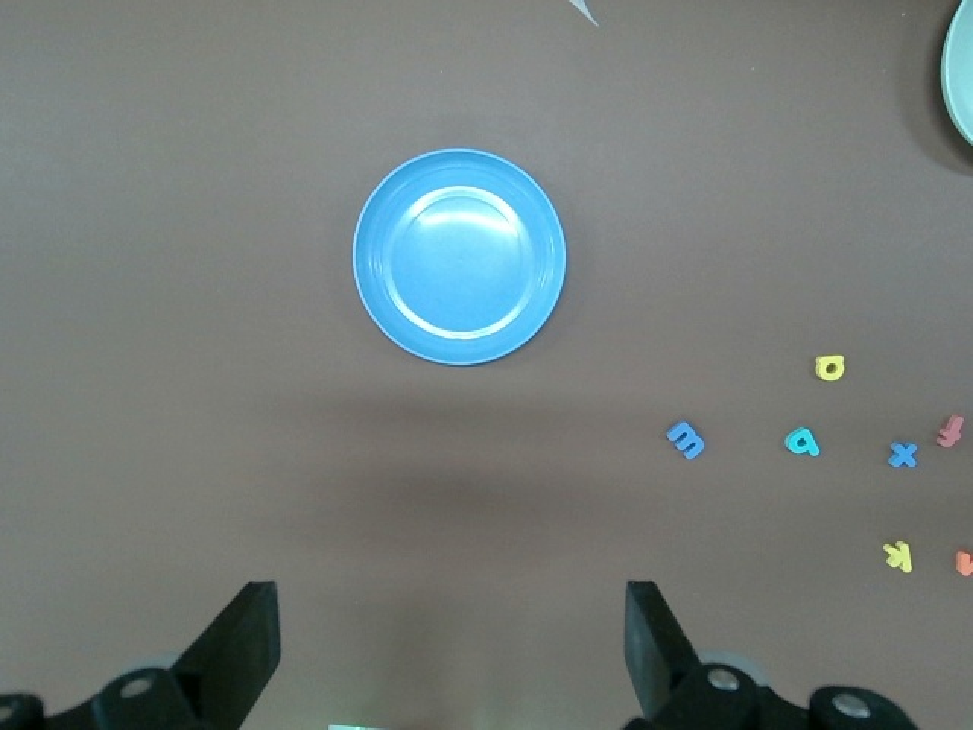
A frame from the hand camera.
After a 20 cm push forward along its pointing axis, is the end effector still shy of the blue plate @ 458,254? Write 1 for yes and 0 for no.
1
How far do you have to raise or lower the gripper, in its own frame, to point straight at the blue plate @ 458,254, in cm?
up by 13.8
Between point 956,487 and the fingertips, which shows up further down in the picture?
the fingertips
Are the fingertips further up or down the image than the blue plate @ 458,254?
down
